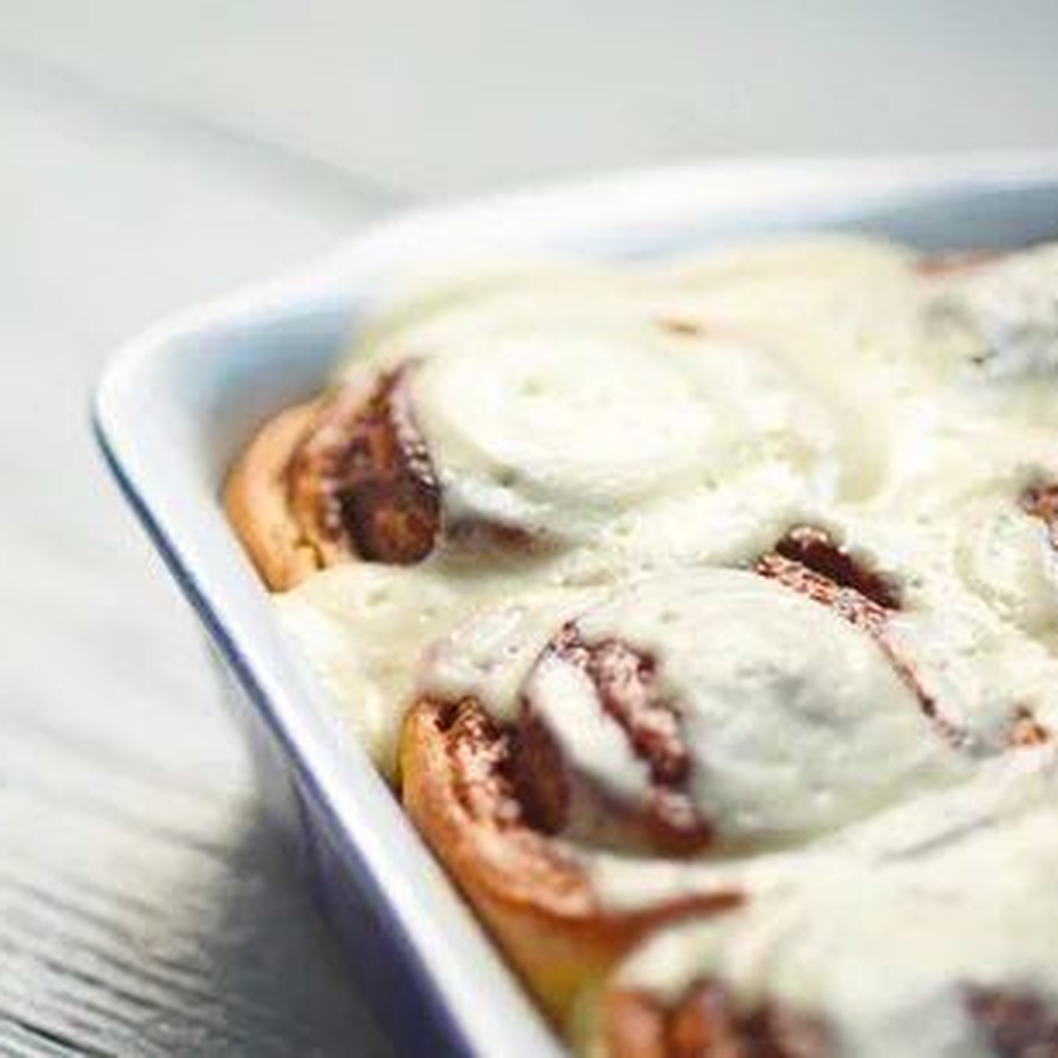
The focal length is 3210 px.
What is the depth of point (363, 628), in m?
0.440
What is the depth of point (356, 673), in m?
0.434
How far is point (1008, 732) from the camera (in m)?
0.407
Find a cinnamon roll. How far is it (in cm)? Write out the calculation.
Pixel: (535, 453)
Edge pixels: (232, 487), (825, 418)
Span in pixels = sqrt((825 - 232)^2 + (487 - 418)^2) = 597 px
Physical span: about 8.5 cm
Depth = focal length * physical span / span in pixels = 3210 * 8.5 / 597 = 45.7 cm
